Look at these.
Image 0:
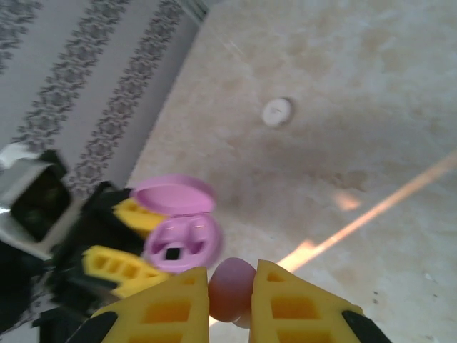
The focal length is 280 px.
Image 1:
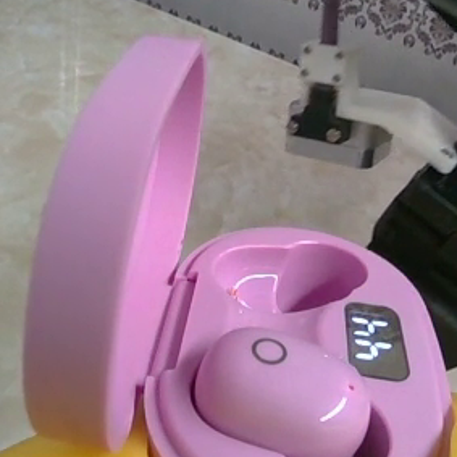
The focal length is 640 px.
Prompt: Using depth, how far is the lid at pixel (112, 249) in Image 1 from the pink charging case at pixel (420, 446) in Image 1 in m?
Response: 0.043

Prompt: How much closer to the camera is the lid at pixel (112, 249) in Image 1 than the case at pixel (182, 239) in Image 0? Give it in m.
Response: 0.126

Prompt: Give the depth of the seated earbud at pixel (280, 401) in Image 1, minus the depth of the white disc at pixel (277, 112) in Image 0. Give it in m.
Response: -0.372

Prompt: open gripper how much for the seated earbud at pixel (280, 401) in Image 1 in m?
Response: 0.013

